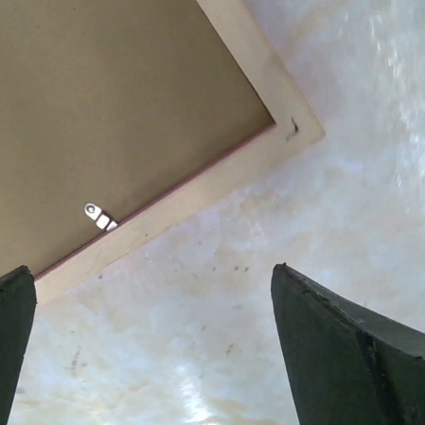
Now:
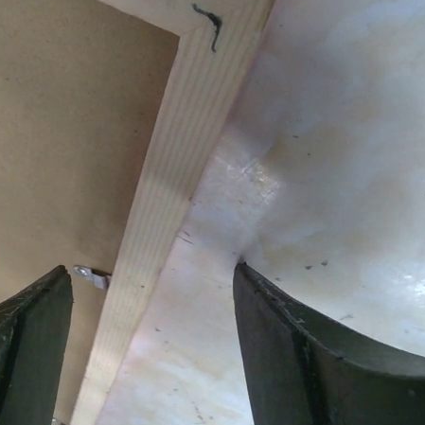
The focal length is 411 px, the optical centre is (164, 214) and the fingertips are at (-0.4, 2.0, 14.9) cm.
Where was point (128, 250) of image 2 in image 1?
[147, 215]
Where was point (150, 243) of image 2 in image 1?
[161, 218]
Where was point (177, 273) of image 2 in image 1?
[152, 241]
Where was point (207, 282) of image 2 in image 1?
[167, 255]
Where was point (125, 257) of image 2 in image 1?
[142, 218]
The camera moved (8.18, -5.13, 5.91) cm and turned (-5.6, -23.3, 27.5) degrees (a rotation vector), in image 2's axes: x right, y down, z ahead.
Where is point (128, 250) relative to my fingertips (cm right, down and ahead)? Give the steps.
In image 1: (147, 215)
Lens distortion: small
With the camera's turn undone = (147, 215) rotated by (5.6, 23.3, -27.5) degrees = (307, 141)
Shift in x = 307 - 128 = 179 px
Pixels from centre = 307 - 164 = 143 px
Depth = (focal length × move right - pixels from centre × move ahead) / shift = (411 × 8.18 - 143 × 5.91) / 179 = (3361.98 - 845.13) / 179 = 2516.85 / 179 = 14.1 cm
Right of the camera = (x - centre x) × depth / focal length = (128 - 164) × 14.1 / 411 = -1.2 cm
Down from the camera = (y - centre y) × depth / focal length = (250 - 214) × 14.1 / 411 = 1.2 cm
From the fingertips = (right, down, depth) - fingertips = (-1.2, 1.2, 14.1) - (-0.4, 2.0, 14.9) = (-0.8, -0.8, -0.8) cm
Is that point where the fingertips would close? maybe
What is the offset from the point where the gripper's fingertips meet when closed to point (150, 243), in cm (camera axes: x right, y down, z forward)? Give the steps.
In image 1: (161, 218)
Lens distortion: small
With the camera's turn undone = (161, 218) rotated by (5.6, 23.3, -27.5) degrees = (323, 136)
Shift in x = 323 - 150 = 173 px
Pixels from centre = 323 - 164 = 159 px
Depth = (focal length × move right - pixels from centre × move ahead) / shift = (411 × 8.18 - 159 × 5.91) / 173 = (3361.98 - 939.69) / 173 = 2422.29 / 173 = 14.0 cm
Right of the camera = (x - centre x) × depth / focal length = (150 - 164) × 14.0 / 411 = -0.5 cm
Down from the camera = (y - centre y) × depth / focal length = (243 - 214) × 14.0 / 411 = 1.0 cm
From the fingertips = (right, down, depth) - fingertips = (-0.5, 1.0, 14.0) - (-0.4, 2.0, 14.9) = (-0.1, -1.0, -0.9) cm
Is that point where the fingertips would close? maybe
